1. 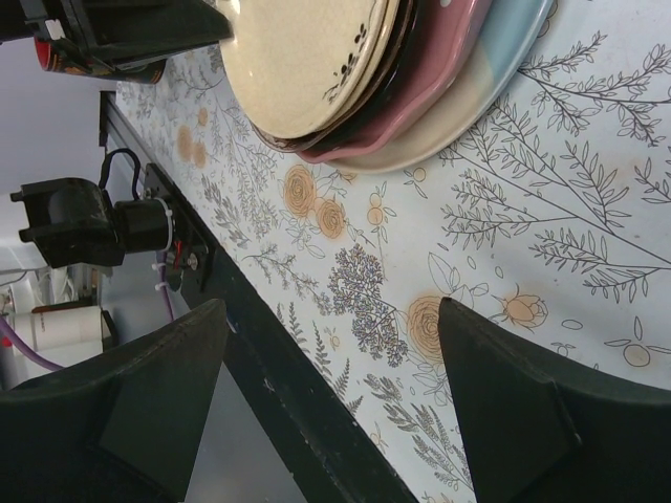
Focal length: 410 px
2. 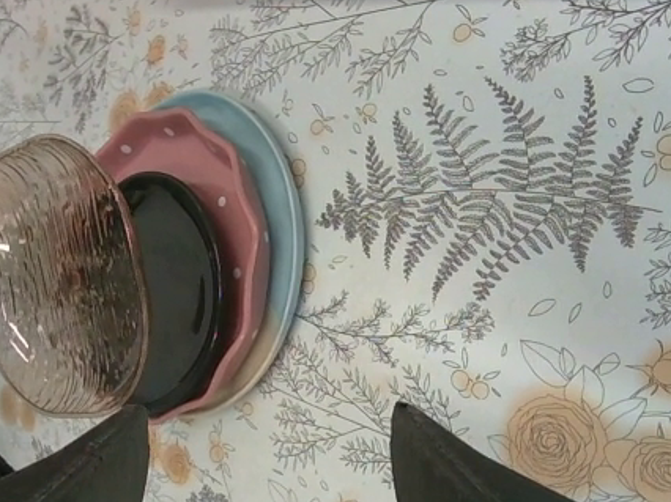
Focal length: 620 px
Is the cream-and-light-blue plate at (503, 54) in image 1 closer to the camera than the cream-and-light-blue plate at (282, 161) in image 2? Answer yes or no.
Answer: Yes.
